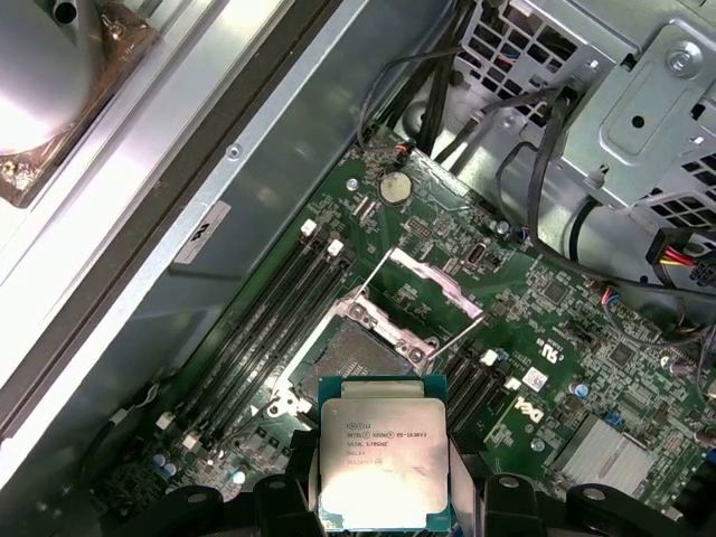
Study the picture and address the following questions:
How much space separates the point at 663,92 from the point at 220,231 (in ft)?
0.699

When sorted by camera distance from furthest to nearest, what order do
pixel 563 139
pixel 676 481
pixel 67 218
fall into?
pixel 67 218 → pixel 676 481 → pixel 563 139

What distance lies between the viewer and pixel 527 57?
245mm

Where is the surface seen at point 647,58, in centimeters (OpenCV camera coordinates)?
(13.5, -10.1, 20.4)

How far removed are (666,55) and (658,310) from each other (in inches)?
6.61

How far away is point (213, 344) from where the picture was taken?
0.933 feet

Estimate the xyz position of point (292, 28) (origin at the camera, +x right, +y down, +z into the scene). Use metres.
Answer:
(-0.021, -0.078, 0.139)

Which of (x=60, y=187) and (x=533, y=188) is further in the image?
(x=60, y=187)

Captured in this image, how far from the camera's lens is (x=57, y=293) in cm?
30.7

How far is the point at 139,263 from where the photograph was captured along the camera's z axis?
138 mm

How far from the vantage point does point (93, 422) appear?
21.9cm

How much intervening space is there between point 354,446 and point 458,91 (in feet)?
0.838

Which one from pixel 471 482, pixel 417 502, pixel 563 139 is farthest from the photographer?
pixel 563 139

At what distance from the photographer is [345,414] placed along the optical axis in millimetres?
145

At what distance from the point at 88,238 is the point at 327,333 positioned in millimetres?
183

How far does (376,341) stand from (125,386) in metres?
0.144

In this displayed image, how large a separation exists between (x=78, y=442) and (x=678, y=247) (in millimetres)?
336

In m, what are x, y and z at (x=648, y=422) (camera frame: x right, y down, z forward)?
(0.187, 0.095, 0.281)

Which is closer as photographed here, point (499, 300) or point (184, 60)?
point (499, 300)

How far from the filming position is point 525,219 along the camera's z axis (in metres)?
0.297

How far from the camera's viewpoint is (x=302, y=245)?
0.284m

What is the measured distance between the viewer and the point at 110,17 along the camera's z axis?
30.6cm

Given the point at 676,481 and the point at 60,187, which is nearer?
the point at 676,481
